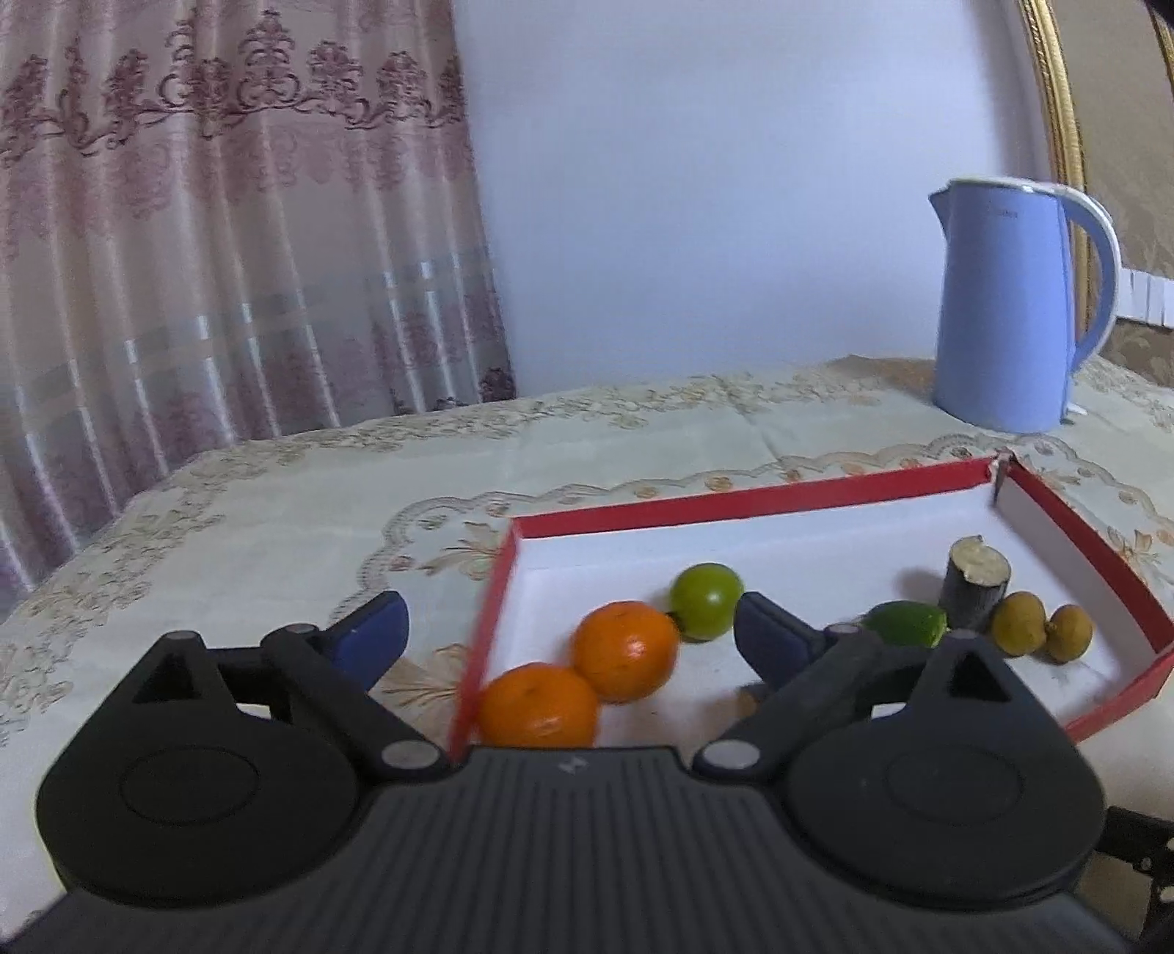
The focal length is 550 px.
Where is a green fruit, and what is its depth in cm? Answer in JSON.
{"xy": [703, 597], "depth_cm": 22.7}
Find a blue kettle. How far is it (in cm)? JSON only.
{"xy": [1009, 349], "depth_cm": 36.3}
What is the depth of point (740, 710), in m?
0.198
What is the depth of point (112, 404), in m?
0.596
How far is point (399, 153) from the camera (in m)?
0.997
